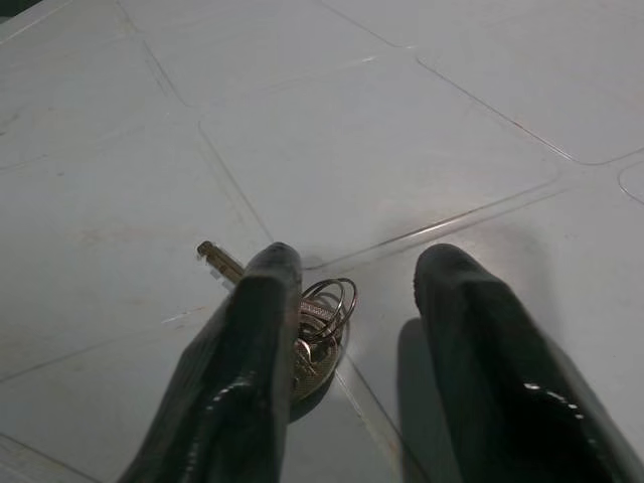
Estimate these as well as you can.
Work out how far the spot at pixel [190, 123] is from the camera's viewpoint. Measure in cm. It's roughly 19.9 cm from the lens.
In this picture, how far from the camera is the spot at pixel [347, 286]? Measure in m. Approximately 0.126 m.
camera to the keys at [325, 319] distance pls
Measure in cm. 11.5 cm or so.
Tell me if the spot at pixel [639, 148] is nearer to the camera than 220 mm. Yes
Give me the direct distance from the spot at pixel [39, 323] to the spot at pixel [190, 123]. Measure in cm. That's roughly 11.1 cm.
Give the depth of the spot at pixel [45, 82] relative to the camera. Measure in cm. I'd say 25.0 cm.
